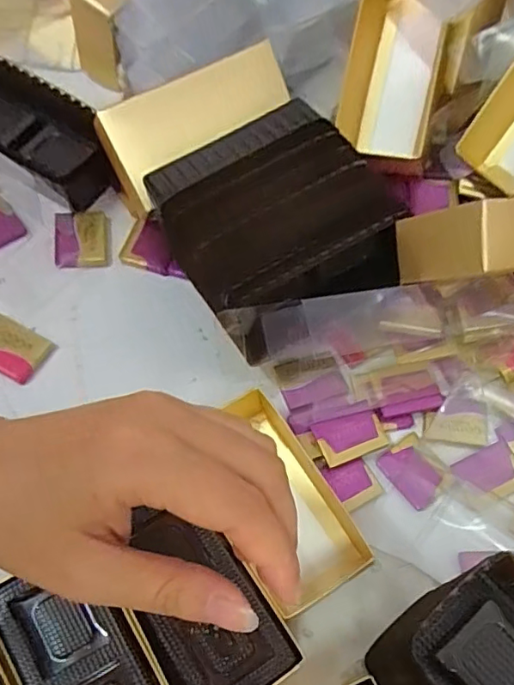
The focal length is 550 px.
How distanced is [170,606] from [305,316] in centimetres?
22.1

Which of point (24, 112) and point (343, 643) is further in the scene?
point (24, 112)

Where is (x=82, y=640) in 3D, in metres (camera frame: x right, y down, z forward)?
(-0.084, 0.144, 0.240)

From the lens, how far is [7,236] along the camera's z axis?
1.365ft

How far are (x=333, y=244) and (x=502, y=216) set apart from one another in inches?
3.35

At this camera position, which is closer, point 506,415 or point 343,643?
point 343,643

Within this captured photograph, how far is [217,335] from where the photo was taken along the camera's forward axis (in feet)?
1.221

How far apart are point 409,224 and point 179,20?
247mm

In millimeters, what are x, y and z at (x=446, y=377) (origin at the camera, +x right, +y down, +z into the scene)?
(120, 27, 337)

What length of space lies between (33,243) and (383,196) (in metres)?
0.232

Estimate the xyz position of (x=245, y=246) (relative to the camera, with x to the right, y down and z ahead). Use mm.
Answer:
(-3, -42, 325)

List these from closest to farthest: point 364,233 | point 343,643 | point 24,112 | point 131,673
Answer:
point 131,673, point 343,643, point 364,233, point 24,112

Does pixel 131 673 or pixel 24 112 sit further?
pixel 24 112

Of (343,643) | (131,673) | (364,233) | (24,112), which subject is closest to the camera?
(131,673)

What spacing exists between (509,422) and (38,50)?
1.517 ft

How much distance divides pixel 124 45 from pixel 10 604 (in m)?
0.366

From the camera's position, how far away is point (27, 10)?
0.535 metres

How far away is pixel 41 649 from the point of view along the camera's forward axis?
23.9cm

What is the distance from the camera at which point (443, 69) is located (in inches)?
15.61

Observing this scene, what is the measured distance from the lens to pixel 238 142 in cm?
36.6

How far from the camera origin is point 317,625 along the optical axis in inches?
10.47

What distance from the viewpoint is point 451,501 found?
299 millimetres

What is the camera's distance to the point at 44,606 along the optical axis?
24.7 centimetres
